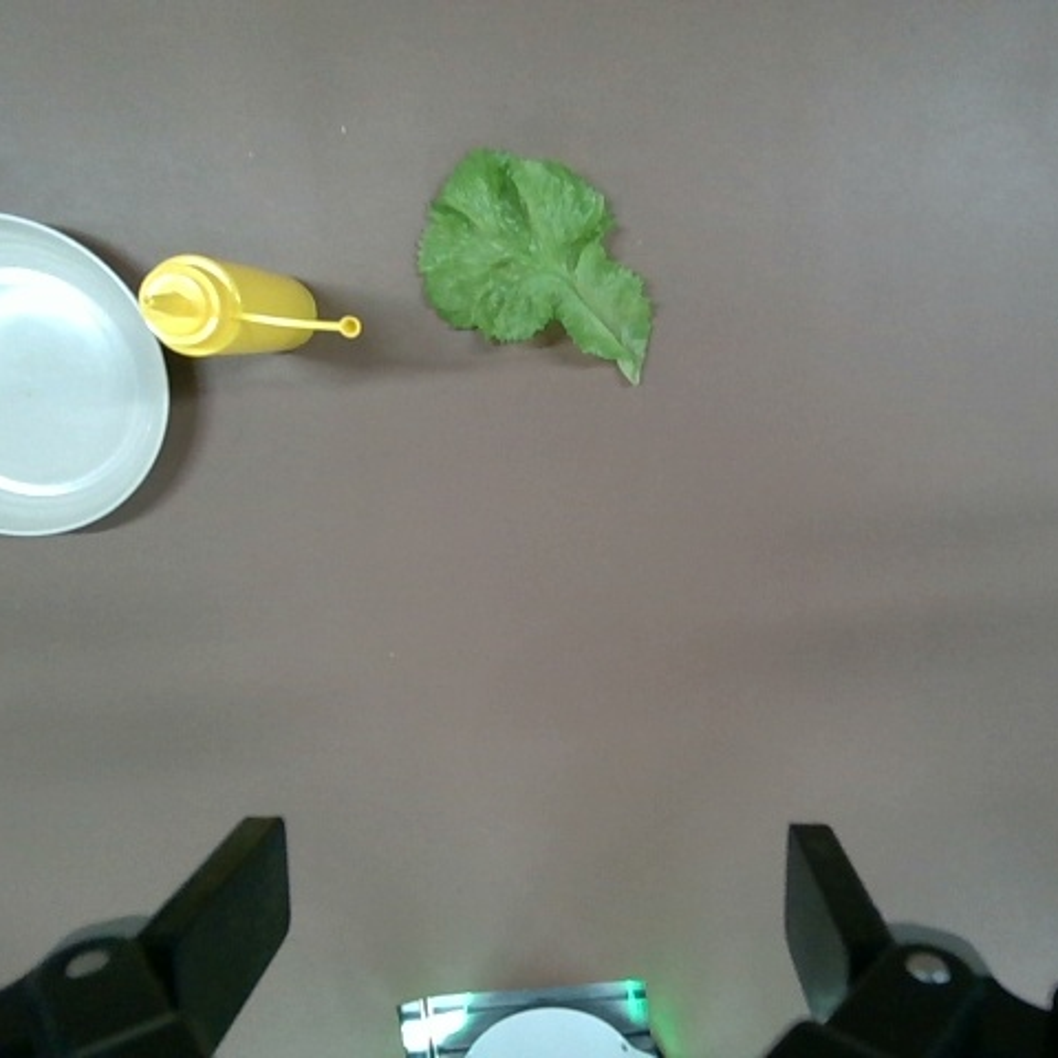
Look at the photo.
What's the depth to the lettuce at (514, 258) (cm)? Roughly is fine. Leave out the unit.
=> 53
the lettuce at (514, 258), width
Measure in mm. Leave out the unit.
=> 141
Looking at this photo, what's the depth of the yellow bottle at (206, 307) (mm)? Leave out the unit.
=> 400
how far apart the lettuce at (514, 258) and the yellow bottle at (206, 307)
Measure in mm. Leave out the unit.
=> 198
